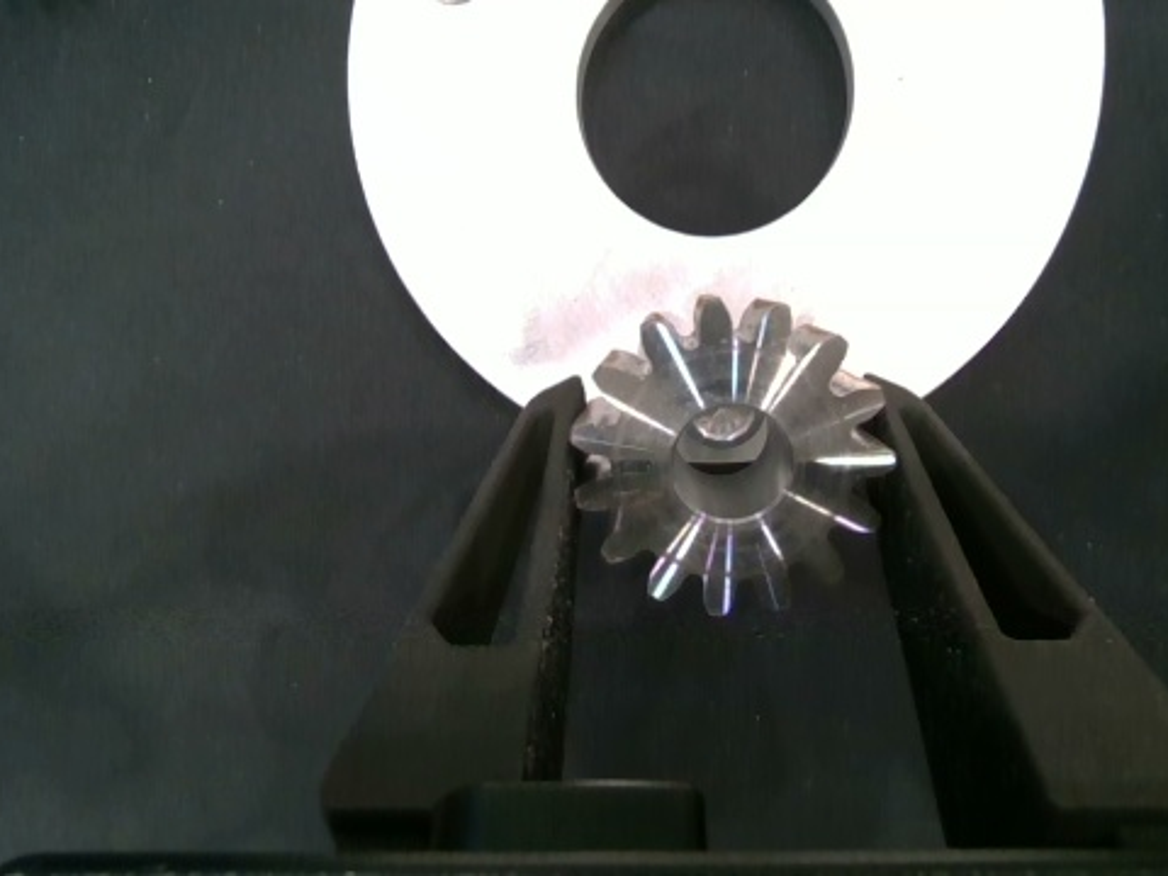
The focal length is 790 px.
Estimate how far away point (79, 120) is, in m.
0.158
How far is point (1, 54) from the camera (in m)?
0.157
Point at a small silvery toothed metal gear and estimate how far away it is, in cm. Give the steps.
Location: (723, 441)
Edges: (697, 574), (774, 303)
Size in pixels = √((774 - 697)² + (574 - 303)²) = 282 px
Physical size ≈ 3.8 cm
Depth = focal length · physical size / size in pixels = 790 · 3.8 / 282 = 10.6 cm
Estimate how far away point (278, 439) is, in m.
0.168
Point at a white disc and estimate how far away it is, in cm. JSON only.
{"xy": [903, 259], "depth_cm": 14.2}
